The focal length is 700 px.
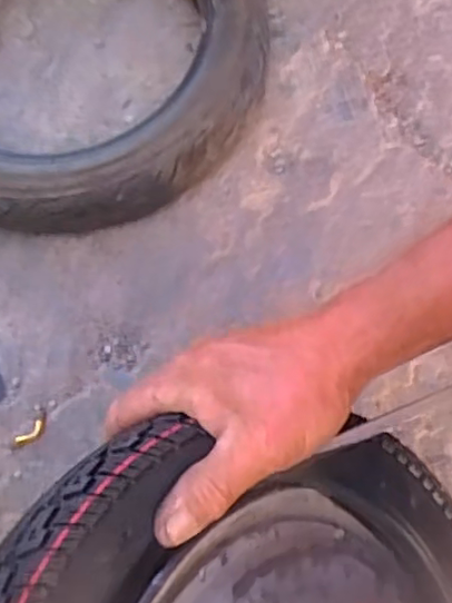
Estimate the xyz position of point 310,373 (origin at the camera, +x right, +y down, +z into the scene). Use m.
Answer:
(0.040, 0.034, 0.329)

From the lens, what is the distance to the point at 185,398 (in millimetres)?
345

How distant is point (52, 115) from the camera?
0.692m

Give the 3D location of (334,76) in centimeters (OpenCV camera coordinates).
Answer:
(10.5, -21.8, 66.2)

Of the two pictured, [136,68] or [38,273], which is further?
[136,68]

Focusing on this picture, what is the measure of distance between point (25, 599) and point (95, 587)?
2.8 cm

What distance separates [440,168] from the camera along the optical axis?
2.015 feet

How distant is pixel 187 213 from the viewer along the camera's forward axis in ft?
2.073

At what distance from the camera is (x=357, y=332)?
1.070 ft

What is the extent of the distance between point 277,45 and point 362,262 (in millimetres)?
246

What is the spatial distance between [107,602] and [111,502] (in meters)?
0.040

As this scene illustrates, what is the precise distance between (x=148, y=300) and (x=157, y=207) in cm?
8.1

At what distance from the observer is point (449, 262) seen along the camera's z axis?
1.018 feet

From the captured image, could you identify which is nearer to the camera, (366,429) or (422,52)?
(366,429)

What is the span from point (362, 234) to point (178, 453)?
1.074ft

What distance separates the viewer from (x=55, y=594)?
11.61 inches

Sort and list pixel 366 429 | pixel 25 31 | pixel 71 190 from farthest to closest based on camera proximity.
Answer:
pixel 25 31 > pixel 71 190 > pixel 366 429

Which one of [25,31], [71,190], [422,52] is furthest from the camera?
[25,31]

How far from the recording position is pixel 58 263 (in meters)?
0.630

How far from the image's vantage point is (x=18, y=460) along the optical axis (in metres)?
0.579

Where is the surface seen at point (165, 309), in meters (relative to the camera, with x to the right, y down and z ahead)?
(-0.050, 0.007, 0.614)

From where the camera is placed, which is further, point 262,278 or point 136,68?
point 136,68

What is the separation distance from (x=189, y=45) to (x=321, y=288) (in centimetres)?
28.8
